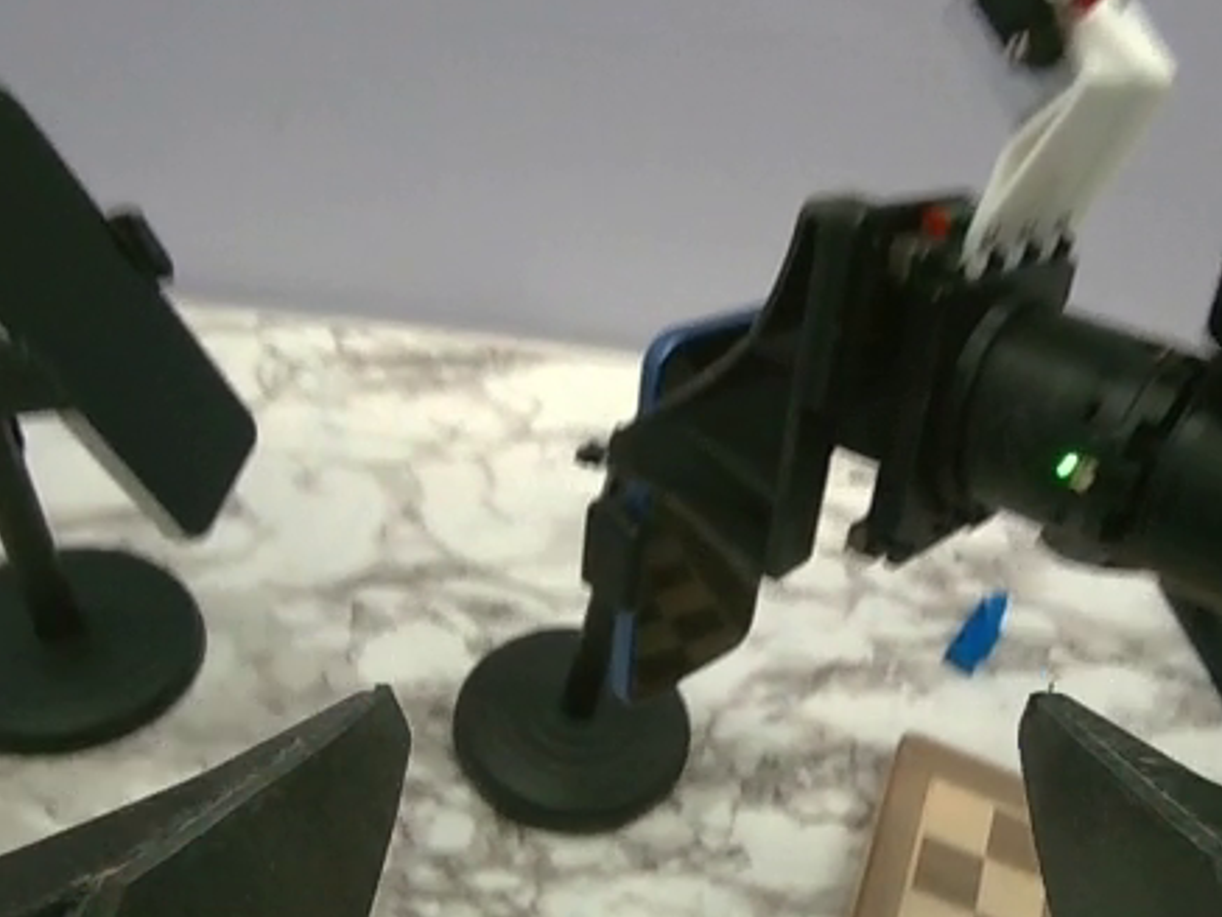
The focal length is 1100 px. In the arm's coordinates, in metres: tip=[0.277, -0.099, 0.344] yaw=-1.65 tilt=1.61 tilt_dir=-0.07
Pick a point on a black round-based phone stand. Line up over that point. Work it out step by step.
Black round-based phone stand: at (574, 728)
Spot straight below the gripper: below the picture
Error right in the picture ≈ -0.004 m
Error up in the picture ≈ 0.206 m
Picture right, in the arm's axes = (cos(yaw), sin(yaw)) = (cos(-1.65), sin(-1.65)) = (-0.079, -0.997)
Picture up, in the arm's axes = (-sin(yaw), cos(yaw)) = (0.997, -0.079)
Move = error right * picture right + error up * picture up = -0.004 * (-0.079, -0.997) + 0.206 * (0.997, -0.079) = (0.206, -0.012) m
Goal = tip + move = (0.277, -0.099) + (0.206, -0.012) = (0.483, -0.111) m
Length of the move = sqrt(0.206^2 + (-0.012)^2) = 0.206 m
Lined up already (within 0.02 m)? 0.206 >= 0.02, so no
